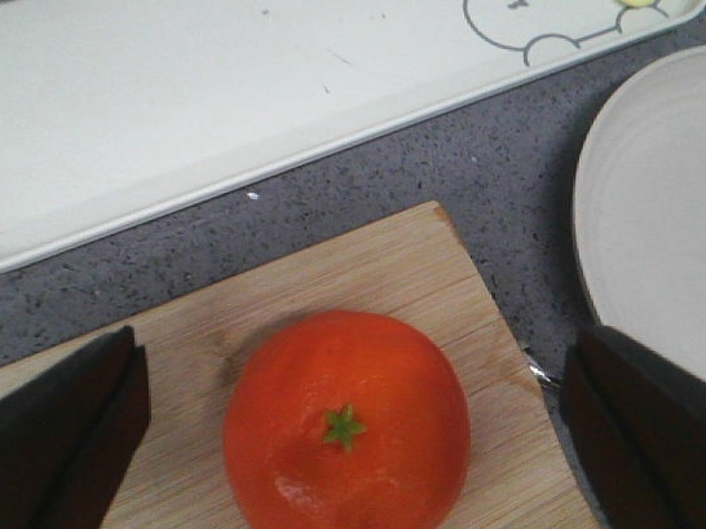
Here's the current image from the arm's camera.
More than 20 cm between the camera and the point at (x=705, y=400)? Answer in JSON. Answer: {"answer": false}
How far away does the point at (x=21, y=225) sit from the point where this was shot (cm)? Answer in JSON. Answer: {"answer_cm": 23.6}
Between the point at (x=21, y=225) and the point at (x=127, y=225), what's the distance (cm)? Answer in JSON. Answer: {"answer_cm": 3.9}
